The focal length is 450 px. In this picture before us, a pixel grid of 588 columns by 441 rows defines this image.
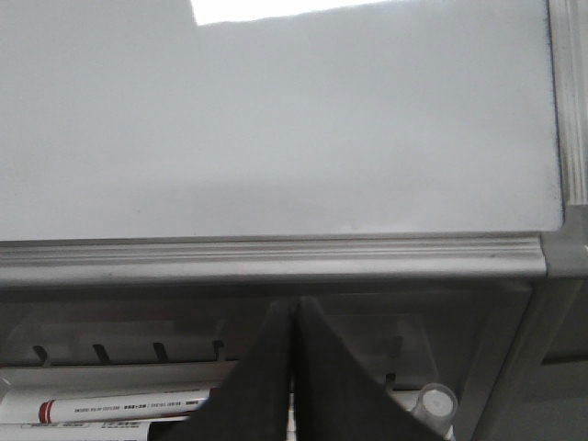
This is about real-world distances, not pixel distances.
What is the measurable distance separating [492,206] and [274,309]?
0.128m

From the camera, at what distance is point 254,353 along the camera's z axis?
0.281ft

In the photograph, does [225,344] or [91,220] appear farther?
[225,344]

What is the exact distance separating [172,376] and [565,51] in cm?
29.8

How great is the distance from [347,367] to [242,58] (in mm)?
158

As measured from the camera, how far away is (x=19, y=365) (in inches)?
12.55

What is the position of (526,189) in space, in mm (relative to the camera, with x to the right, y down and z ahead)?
(98, -9, 194)

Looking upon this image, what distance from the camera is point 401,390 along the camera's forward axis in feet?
1.121

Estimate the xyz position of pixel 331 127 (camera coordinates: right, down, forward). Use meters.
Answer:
(0.015, -0.037, 0.199)

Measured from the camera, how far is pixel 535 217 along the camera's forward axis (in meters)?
0.192

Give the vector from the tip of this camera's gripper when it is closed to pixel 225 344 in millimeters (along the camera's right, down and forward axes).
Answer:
(-51, 62, 198)

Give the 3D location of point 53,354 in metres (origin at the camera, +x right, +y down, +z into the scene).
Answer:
(-0.170, 0.100, 0.316)

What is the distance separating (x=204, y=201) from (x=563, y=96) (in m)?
0.162

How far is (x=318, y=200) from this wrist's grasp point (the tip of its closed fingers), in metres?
0.087

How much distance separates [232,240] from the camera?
0.196 metres

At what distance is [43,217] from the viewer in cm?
19.8

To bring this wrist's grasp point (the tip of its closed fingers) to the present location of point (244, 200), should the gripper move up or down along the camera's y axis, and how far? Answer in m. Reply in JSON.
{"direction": "up", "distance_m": 0.036}

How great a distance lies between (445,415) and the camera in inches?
8.25

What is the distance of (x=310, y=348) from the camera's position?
0.087m

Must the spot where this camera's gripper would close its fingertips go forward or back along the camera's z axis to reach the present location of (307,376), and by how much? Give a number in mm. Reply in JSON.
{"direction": "back", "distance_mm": 38}

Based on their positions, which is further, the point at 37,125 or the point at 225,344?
the point at 225,344

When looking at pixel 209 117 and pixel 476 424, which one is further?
pixel 476 424

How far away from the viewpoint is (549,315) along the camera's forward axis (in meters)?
0.237

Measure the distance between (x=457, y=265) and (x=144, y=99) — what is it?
15.3cm

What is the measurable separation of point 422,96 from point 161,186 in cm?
12.1
